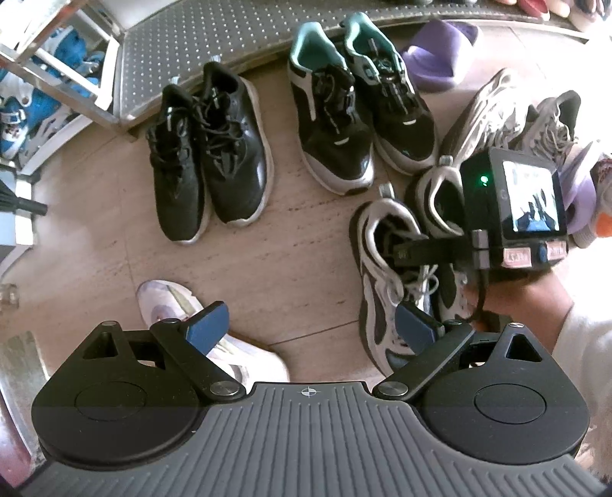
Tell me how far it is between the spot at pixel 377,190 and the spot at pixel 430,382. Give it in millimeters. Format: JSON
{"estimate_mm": 350}
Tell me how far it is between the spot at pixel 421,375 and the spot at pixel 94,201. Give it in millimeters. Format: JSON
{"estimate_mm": 627}
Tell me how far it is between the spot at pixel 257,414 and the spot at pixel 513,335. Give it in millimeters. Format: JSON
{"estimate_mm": 84}
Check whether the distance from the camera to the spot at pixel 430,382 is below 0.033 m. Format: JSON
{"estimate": false}
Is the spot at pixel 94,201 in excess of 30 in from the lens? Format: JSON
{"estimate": false}
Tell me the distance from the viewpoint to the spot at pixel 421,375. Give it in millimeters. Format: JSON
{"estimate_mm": 66}
